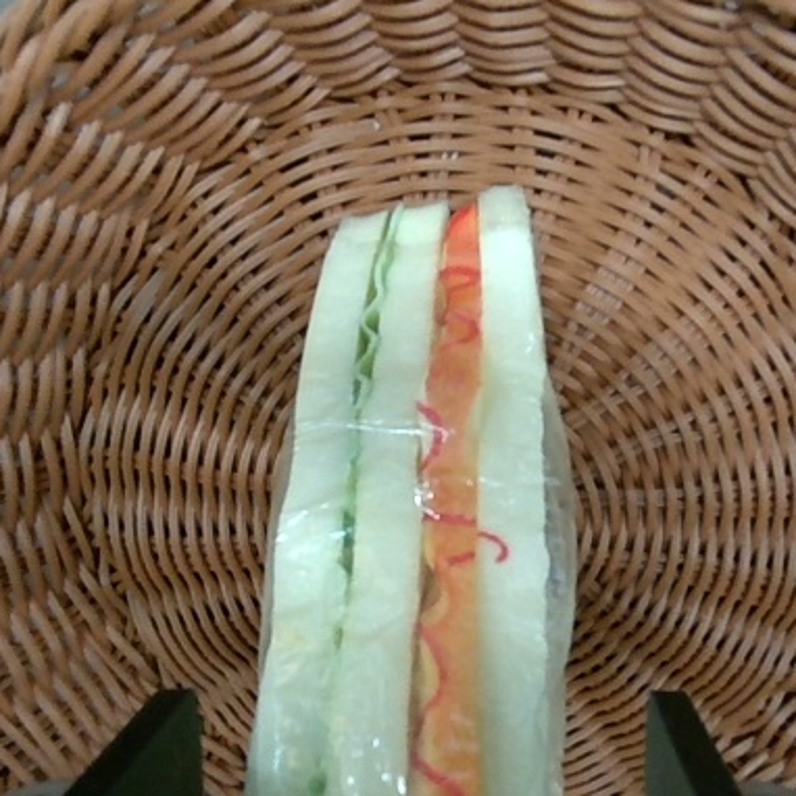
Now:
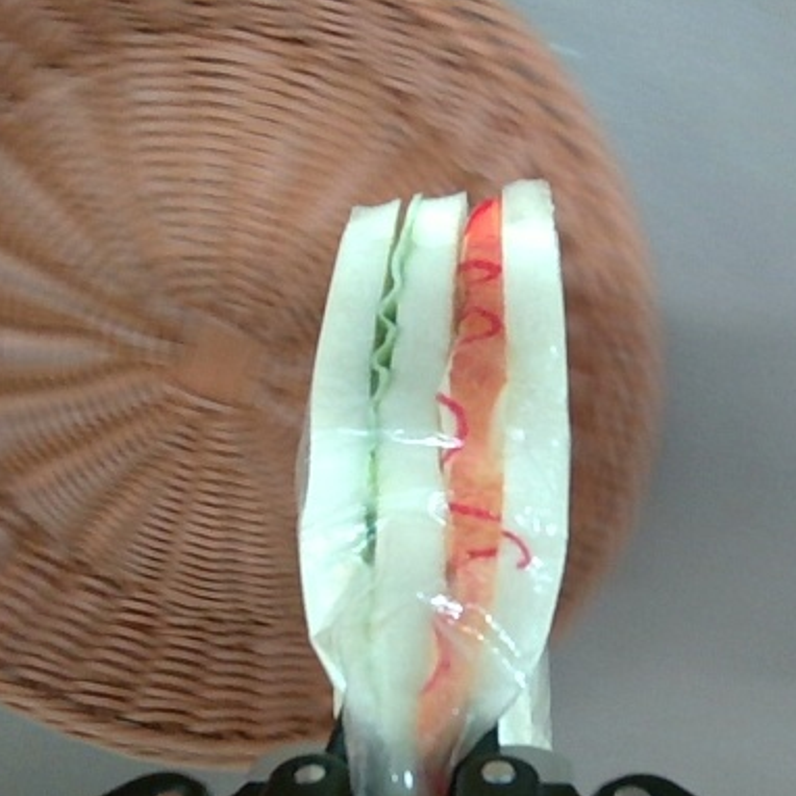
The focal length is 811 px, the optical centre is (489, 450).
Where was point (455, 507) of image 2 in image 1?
moved
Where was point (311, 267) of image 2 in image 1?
[598, 421]
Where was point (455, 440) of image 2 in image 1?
moved
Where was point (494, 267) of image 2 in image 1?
moved
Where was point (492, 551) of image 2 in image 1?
moved
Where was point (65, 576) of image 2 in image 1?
hidden
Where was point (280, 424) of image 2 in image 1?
hidden
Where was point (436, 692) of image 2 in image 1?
moved
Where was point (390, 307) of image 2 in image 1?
moved
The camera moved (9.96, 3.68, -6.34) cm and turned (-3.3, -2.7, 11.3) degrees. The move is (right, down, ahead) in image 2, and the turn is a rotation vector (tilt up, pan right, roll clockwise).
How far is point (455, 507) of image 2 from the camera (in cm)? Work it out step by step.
Match in image 1: it moved, so can't triangulate
Depth ~ 13.5 cm
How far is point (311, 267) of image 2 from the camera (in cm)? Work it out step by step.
Match in image 1: (598, 421)
Lens distortion: small
Without the rotation = (598, 421) rotated by (3.3, 2.7, -11.3) degrees = (625, 349)
Parallax in x = 625 - 311 = 314 px
Pixels from centre = 625 - 489 = 136 px
Depth = (focal length * move right - pixels from centre * move ahead) / parallax = (811 * 9.96 - 136 * (-6.34)) / 314 = (8077.56 - (-862.24)) / 314 = 8939.8 / 314 = 28.5 cm
